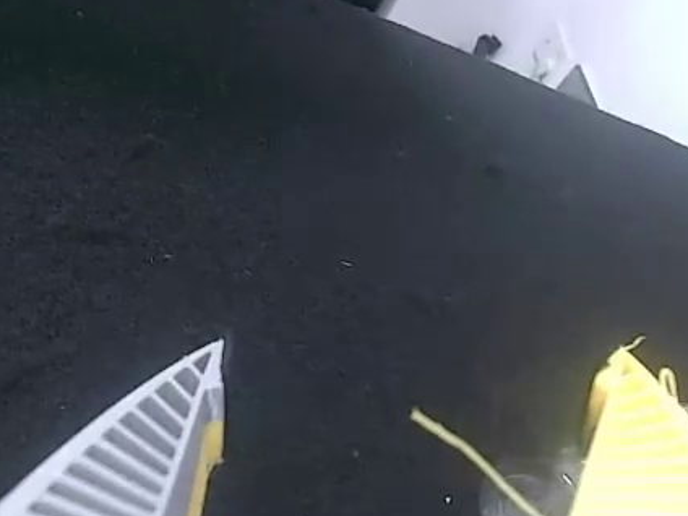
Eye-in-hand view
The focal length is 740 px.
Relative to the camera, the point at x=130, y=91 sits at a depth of 282 millimeters.
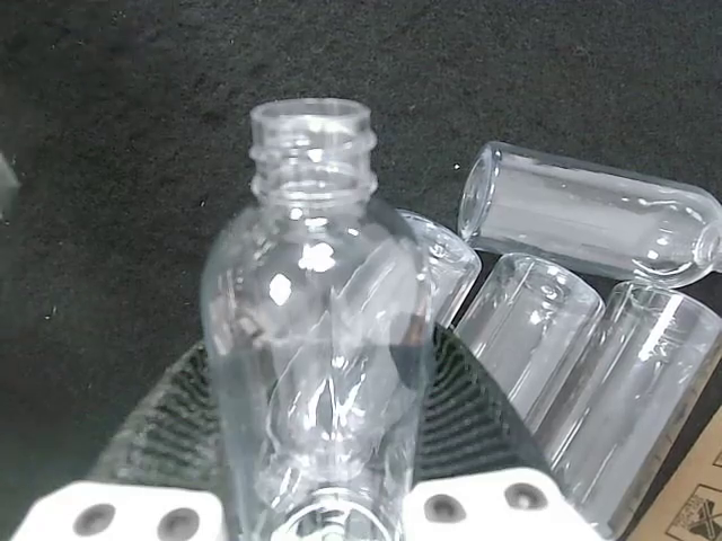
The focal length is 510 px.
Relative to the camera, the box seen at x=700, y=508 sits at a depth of 177 millimeters.
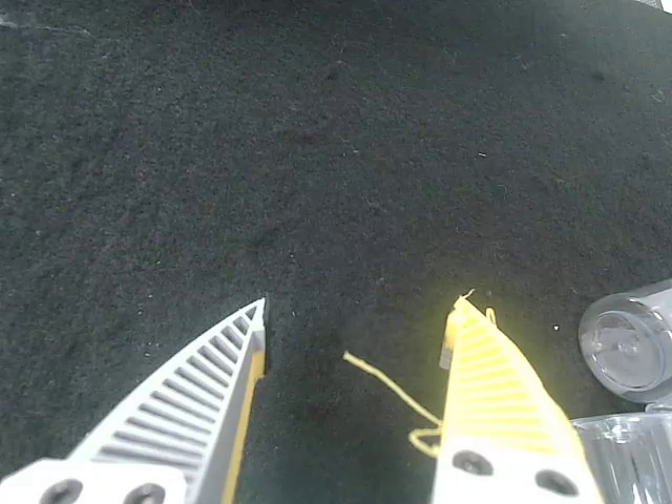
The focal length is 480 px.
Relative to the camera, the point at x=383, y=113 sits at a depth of 243 millimeters.
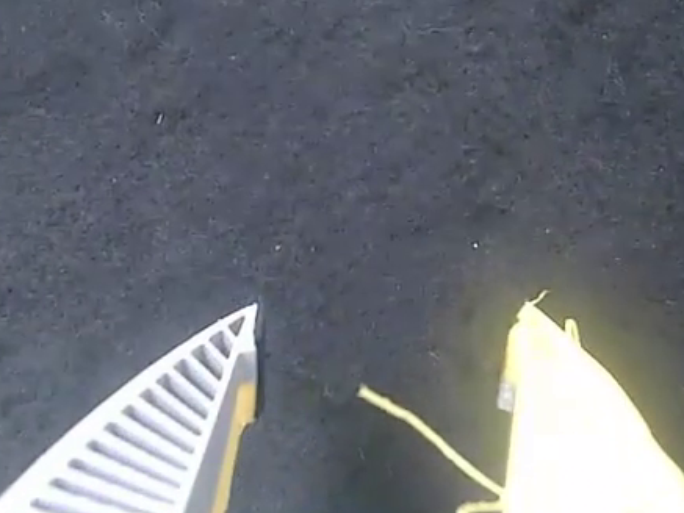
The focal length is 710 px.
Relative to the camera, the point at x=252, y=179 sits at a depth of 172 millimeters.
